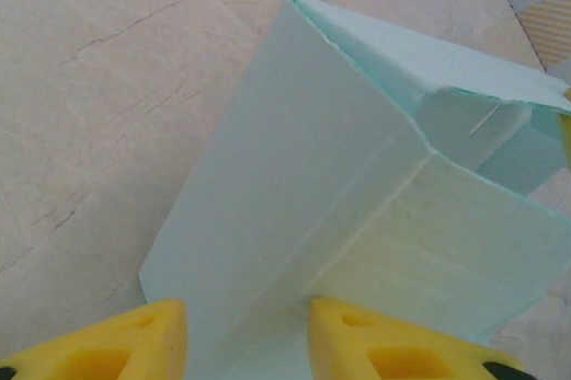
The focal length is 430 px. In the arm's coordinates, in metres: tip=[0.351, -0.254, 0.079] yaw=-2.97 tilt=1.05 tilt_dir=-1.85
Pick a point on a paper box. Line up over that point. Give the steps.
Paper box: pixel (370, 165)
Where the gripper would land: (247, 321)
Error right in the picture ≈ -0.003 m
Error up in the picture ≈ 0.022 m
Picture right, in the arm's axes = (cos(yaw), sin(yaw)) = (cos(-2.97), sin(-2.97)) = (-0.985, -0.171)
Picture up, in the arm's axes = (-sin(yaw), cos(yaw)) = (0.171, -0.985)
Move = error right * picture right + error up * picture up = -0.003 * (-0.985, -0.171) + 0.022 * (0.171, -0.985) = (0.007, -0.021) m
New position = tip + move = (0.351, -0.254) + (0.007, -0.021) = (0.358, -0.275) m
Length of the move = sqrt(0.007^2 + (-0.021)^2) = 0.022 m
Lined up to begin with (within 0.02 m)? 0.022 >= 0.02, so no
